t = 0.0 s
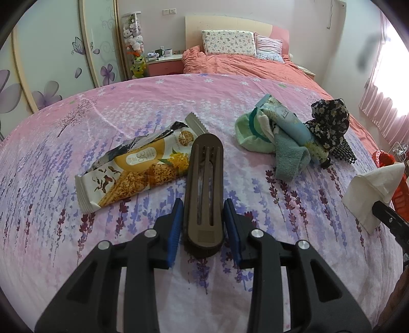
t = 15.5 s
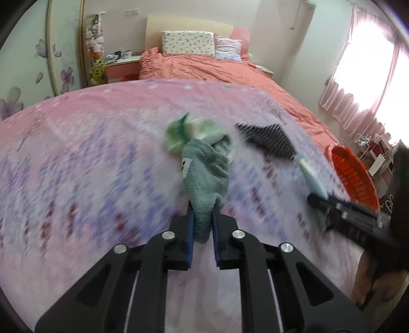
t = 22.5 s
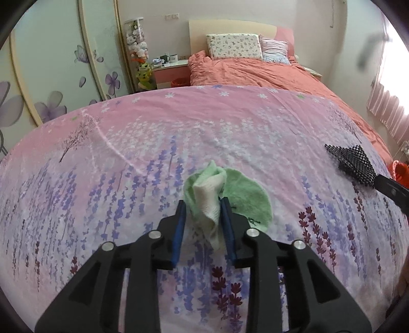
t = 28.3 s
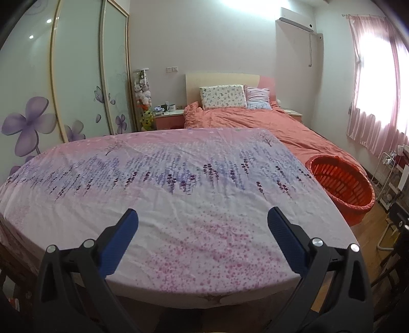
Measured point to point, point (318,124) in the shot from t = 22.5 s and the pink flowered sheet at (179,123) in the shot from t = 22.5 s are 23.0 cm apart.
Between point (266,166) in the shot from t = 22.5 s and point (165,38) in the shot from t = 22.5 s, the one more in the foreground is point (266,166) in the shot from t = 22.5 s.
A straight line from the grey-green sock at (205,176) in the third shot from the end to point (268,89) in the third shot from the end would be 137.7 cm long.
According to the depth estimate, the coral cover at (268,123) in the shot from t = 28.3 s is 150.5 cm from the camera.
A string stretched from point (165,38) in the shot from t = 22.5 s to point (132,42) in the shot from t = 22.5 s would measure 39.5 cm.
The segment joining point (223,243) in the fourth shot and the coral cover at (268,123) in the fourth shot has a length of 156.7 cm.
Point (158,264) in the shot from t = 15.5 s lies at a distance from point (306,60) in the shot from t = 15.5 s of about 303.3 cm.
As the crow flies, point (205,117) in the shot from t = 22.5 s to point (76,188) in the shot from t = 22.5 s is 20.0 cm.
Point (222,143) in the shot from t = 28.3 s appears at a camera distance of 47.2 cm.
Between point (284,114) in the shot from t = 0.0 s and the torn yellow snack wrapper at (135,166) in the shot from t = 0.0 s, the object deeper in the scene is point (284,114) in the shot from t = 0.0 s.
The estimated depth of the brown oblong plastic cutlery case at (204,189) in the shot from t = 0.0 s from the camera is 11.8 cm.
